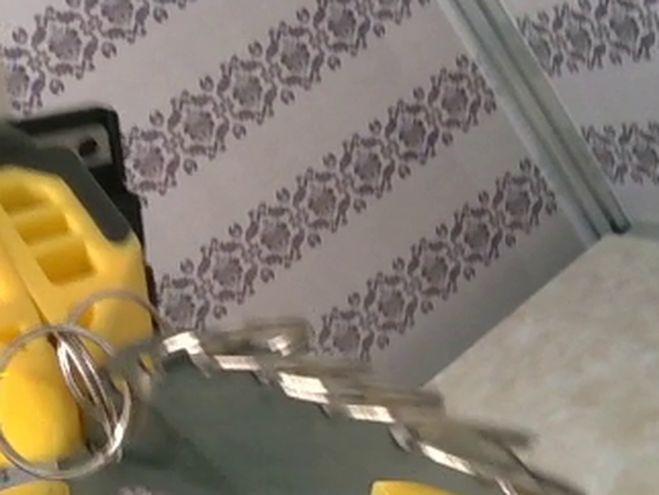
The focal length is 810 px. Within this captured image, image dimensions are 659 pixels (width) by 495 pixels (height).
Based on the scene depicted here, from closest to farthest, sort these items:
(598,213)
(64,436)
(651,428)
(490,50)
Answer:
1. (64,436)
2. (651,428)
3. (490,50)
4. (598,213)

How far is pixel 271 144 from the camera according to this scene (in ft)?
2.630

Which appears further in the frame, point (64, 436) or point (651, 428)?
point (651, 428)

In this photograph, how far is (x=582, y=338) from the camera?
745 mm

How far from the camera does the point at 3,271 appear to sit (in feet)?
0.458

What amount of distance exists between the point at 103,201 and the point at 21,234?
0.72 inches

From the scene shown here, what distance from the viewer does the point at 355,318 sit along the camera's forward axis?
0.852m

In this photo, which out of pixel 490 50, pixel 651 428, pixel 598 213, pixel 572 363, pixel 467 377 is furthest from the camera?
pixel 598 213

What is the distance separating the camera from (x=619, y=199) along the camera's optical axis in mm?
901

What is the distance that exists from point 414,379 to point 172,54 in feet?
1.384

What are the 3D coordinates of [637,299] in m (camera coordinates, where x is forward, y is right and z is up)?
(0.750, 0.267, -0.045)

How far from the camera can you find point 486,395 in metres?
0.753

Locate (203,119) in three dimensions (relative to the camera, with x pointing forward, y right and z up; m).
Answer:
(0.775, -0.123, 0.125)

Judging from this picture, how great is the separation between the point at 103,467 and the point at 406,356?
29.94 inches

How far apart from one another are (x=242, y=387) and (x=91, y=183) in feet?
0.263

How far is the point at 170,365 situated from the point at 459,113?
2.579 feet

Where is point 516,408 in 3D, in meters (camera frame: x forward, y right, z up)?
(0.709, 0.155, -0.134)

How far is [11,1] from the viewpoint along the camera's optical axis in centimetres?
69.9

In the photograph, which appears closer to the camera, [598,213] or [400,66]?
[400,66]

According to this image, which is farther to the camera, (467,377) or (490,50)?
(490,50)

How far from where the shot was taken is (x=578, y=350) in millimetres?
734

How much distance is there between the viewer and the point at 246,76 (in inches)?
30.92

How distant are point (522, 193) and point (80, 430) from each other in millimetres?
819
